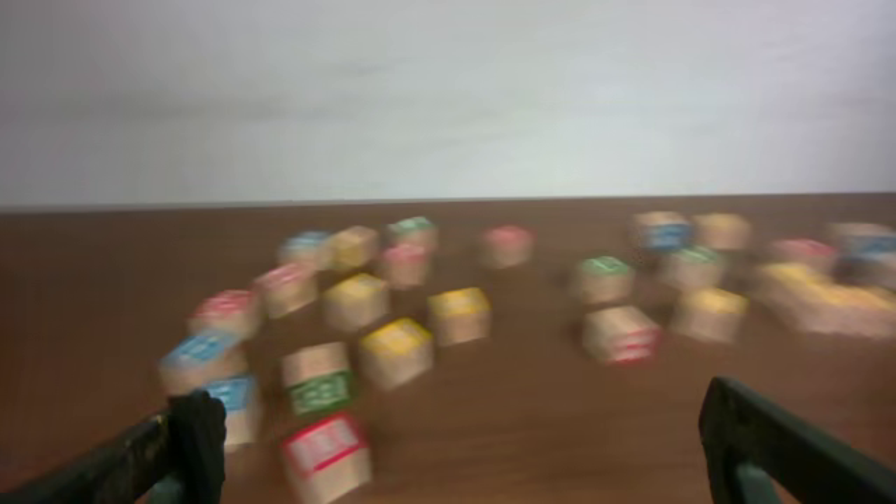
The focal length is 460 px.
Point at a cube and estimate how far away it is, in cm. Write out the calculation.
Pixel: (458, 307)
Opposite edges: (455, 290), (465, 341)
Size in pixels = √((465 − 455)² + (341 − 290)²) = 52 px
Physical size ≈ 4.2 cm
Depth = focal length × physical size / size in pixels = 460 × 4.2 / 52 = 37.2 cm
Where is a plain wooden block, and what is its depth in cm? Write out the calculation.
Pixel: (287, 287)
Opposite edges: (281, 266), (297, 308)
Size in pixels = √((297 − 281)² + (308 − 266)²) = 45 px
Physical size ≈ 4.0 cm
Depth = focal length × physical size / size in pixels = 460 × 4.0 / 45 = 40.9 cm
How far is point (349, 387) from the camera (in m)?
0.322
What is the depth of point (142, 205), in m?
0.608
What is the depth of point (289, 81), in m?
0.549
